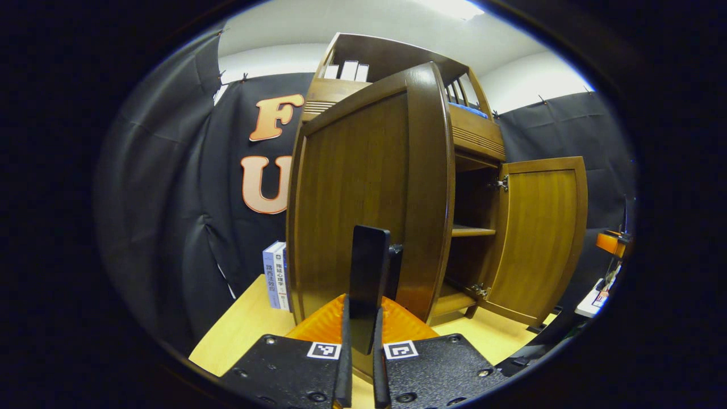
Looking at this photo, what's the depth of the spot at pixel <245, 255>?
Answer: approx. 30 in
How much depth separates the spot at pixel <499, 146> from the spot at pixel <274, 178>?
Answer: approx. 15 in
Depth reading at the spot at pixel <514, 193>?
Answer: approx. 13 in
